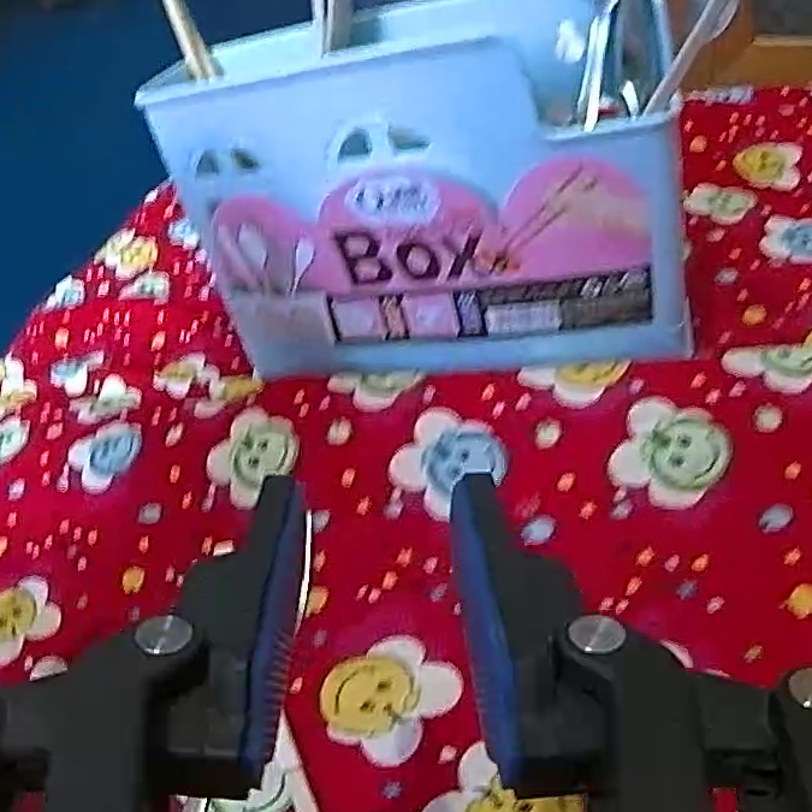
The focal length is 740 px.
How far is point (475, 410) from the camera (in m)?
0.258
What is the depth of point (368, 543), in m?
0.230
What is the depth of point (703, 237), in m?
0.332
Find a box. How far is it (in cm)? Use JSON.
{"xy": [386, 205], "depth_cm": 24.6}
